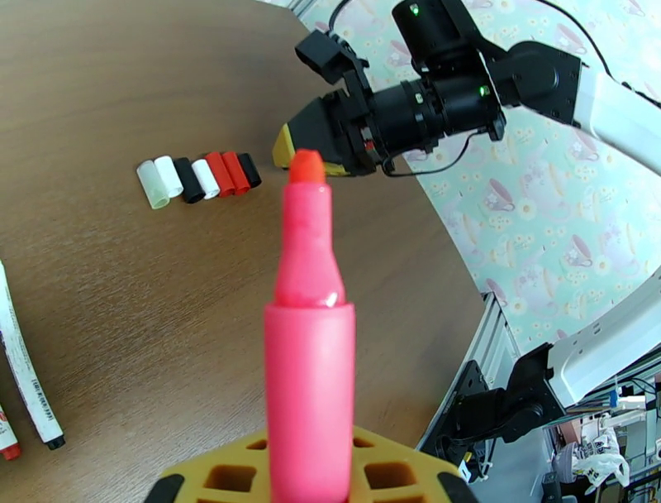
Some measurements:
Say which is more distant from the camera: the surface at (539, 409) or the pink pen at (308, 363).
The surface at (539, 409)
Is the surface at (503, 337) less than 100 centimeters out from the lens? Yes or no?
Yes
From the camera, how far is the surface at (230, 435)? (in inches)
About 8.2 inches
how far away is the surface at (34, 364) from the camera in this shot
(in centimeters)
About 14.5 centimeters
